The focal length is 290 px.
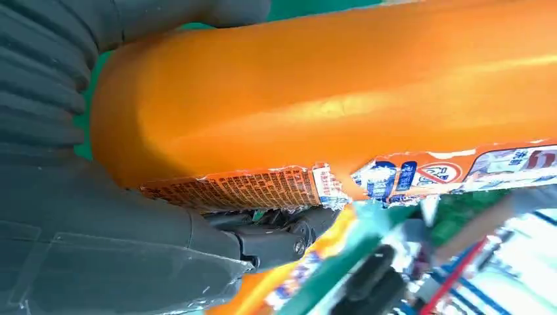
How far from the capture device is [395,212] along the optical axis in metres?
0.754
